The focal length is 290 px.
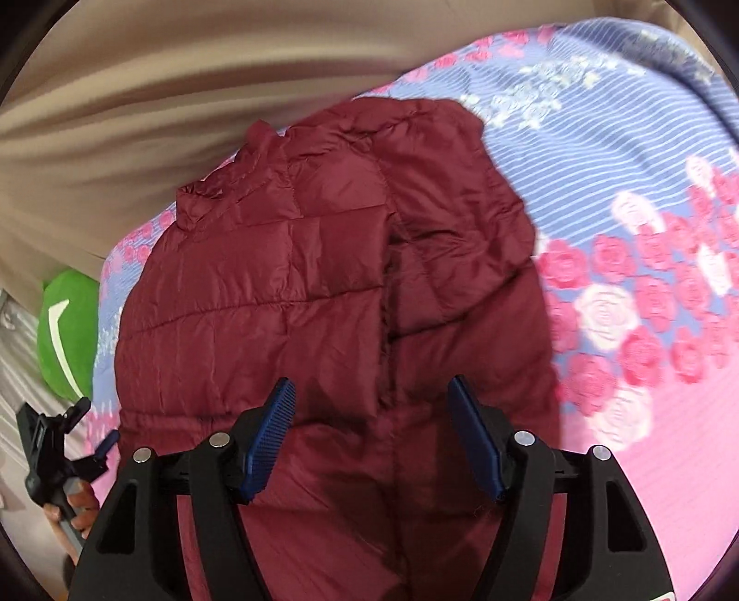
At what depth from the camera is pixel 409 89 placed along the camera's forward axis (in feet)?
0.856

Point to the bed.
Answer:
(656,472)

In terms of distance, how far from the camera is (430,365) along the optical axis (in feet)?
0.505

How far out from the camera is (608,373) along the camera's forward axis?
0.115 metres

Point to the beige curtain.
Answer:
[138, 92]

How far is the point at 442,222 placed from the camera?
0.171 m

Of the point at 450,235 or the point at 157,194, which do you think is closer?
the point at 450,235

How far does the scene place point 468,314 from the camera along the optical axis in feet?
0.515

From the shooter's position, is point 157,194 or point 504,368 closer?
point 504,368

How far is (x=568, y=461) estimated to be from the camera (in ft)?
0.212

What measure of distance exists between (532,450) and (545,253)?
13.7 cm

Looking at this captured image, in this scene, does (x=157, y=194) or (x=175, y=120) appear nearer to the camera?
(x=175, y=120)

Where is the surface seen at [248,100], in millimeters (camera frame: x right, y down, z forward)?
(-142, -245, 245)

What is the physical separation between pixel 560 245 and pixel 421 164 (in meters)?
0.110

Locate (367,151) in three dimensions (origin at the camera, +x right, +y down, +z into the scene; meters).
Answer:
(-0.001, -0.131, 0.210)

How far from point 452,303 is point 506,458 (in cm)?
10.3

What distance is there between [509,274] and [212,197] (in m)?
0.353

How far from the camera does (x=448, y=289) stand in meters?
0.161

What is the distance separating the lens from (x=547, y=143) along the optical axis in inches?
6.86
